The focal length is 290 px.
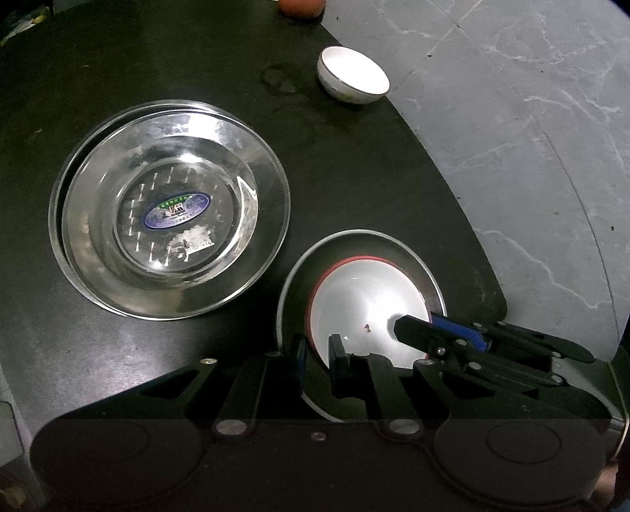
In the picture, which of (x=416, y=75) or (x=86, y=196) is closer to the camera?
(x=86, y=196)

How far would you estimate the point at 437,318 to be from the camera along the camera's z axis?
0.192m

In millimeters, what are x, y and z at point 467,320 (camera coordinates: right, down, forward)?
(163, 54, 280)

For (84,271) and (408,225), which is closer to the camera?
(84,271)

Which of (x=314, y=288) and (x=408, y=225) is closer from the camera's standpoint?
(x=314, y=288)

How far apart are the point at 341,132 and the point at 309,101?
0.051 metres

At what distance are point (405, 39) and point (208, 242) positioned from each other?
13.11 inches

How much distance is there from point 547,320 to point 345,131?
334 mm

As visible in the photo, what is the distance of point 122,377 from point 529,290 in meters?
0.417

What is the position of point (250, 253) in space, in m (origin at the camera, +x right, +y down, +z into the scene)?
(-0.042, -0.011, 0.186)

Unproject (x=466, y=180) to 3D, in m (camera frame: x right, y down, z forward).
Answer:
(0.182, -0.109, 0.307)

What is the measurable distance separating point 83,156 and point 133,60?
15.9 cm

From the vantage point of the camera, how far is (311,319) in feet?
0.558

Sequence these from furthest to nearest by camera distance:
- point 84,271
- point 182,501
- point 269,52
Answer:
1. point 269,52
2. point 84,271
3. point 182,501

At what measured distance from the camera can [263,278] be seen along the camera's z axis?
207mm

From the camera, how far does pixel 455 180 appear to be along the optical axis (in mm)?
319

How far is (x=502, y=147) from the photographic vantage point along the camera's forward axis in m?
0.251

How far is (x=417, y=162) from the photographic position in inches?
12.41

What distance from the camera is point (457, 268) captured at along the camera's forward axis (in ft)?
0.970

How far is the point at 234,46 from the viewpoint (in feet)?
0.853

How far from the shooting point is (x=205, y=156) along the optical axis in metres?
0.197

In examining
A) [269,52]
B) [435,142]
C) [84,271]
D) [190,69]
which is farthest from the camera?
[435,142]

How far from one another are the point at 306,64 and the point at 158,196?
0.818 ft
